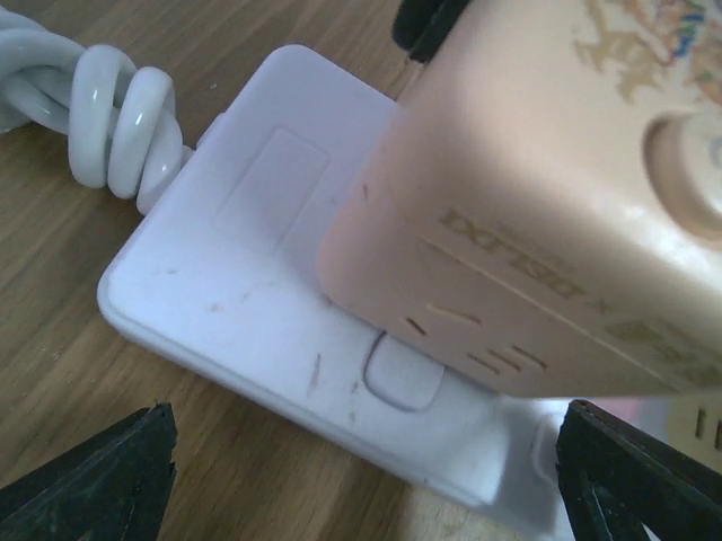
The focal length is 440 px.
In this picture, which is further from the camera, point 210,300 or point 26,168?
point 26,168

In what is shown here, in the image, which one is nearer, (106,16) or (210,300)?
(210,300)

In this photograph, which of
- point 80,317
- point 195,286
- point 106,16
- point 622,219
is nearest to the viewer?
point 622,219

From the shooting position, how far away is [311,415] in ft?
0.279

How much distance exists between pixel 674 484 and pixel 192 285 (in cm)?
8.5

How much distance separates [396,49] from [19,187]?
0.121m

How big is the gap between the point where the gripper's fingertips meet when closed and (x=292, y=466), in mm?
26

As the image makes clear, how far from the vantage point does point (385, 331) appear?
93 mm

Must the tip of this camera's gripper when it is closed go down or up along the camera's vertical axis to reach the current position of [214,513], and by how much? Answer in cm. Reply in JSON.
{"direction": "down", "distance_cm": 2.1}

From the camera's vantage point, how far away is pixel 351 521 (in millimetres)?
110

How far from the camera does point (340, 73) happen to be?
107 millimetres

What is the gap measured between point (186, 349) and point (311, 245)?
3.2 cm

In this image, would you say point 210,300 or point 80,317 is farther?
point 80,317

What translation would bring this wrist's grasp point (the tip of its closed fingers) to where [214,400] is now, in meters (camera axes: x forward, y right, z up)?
(0.013, -0.036, 0.003)

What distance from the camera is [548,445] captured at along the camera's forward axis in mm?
97

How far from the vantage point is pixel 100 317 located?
106mm

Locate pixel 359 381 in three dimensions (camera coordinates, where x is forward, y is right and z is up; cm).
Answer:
(8.9, 0.0, -2.1)

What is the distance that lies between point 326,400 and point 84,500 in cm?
4.2

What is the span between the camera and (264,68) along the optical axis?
0.102 meters

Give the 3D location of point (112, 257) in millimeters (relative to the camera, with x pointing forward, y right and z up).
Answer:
(110, -62, 4)

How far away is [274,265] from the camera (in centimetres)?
9.0

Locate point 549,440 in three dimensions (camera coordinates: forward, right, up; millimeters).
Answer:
(98, 42, -37)

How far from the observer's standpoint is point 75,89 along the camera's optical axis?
87mm

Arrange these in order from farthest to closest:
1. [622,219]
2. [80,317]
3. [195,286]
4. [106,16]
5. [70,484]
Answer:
[106,16] > [80,317] > [195,286] > [70,484] > [622,219]

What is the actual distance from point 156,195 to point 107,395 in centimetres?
4.8

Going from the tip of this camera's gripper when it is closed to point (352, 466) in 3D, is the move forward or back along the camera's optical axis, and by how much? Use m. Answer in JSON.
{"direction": "forward", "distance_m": 0.018}

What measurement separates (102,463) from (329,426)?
39 millimetres
